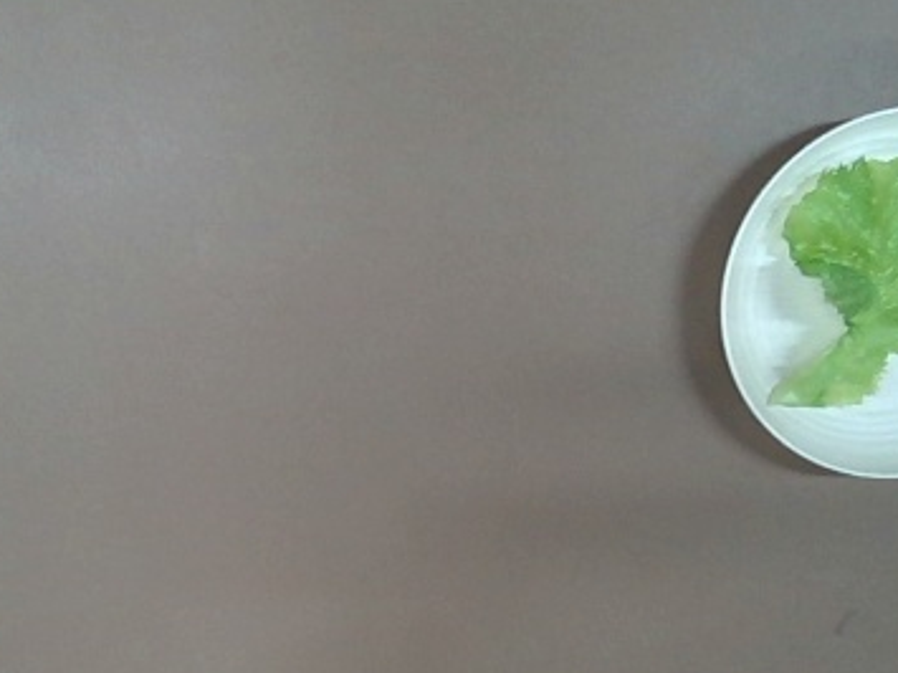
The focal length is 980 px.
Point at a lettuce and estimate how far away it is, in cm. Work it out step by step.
Pixel: (884, 266)
Opposite edges: (880, 377), (890, 160)
Size in the image = sqrt((890 - 880)^2 + (377 - 160)^2) = 217 px
True size: about 13.4 cm
Depth = focal length * true size / size in the image = 980 * 13.4 / 217 = 60.5 cm
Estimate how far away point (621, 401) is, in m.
0.639
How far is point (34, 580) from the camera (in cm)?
67.0
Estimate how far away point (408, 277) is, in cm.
62.4
